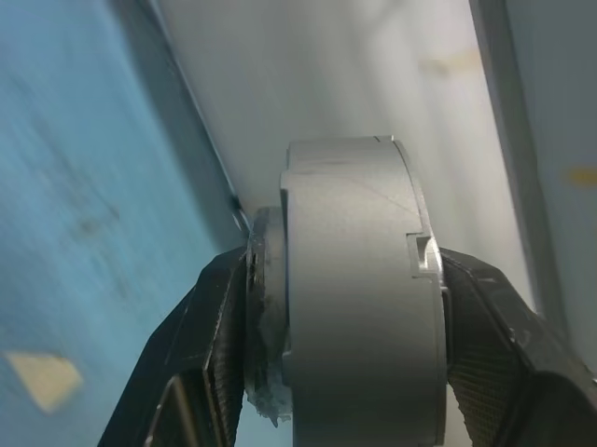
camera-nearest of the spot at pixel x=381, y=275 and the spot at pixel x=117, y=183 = spot at pixel x=381, y=275
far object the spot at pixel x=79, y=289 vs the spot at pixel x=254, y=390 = spot at pixel x=79, y=289
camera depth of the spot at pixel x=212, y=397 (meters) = 0.064
